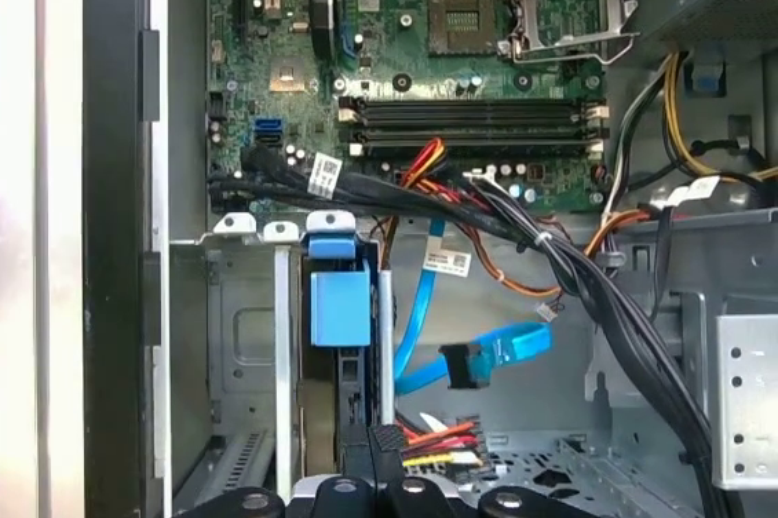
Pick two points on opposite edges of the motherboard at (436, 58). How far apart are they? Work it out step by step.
Physical size ≈ 23.8 cm
Edges: (209, 58), (596, 58)
Size in pixels = 596 − 209 = 387 px
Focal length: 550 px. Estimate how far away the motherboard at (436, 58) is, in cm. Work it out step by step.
Depth = focal length × physical size / size in pixels = 550 × 23.8 / 387 = 33.8 cm
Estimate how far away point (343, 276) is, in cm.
19.6
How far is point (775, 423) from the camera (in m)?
0.189
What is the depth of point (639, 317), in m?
0.250
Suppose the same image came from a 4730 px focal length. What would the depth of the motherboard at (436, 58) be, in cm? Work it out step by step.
Depth = focal length × physical size / size in pixels = 4730 × 23.8 / 387 = 290.9 cm
